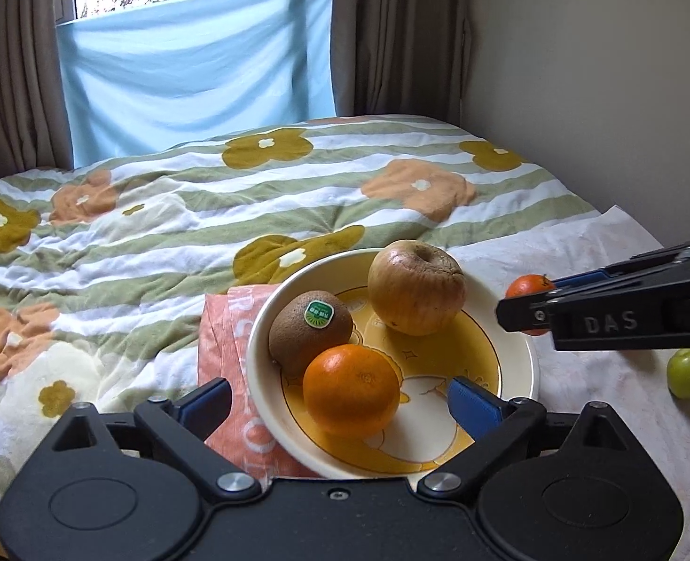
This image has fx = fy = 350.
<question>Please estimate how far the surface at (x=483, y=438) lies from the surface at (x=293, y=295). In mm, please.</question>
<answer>203 mm.</answer>
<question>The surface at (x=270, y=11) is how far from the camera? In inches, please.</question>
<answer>42.1 in.</answer>
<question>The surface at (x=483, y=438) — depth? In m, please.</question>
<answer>0.076 m.</answer>
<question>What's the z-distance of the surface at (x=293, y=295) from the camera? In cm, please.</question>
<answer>26.3 cm.</answer>
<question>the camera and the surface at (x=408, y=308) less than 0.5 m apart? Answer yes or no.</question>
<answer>Yes.</answer>
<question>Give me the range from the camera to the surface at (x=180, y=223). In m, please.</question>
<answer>0.720 m.</answer>
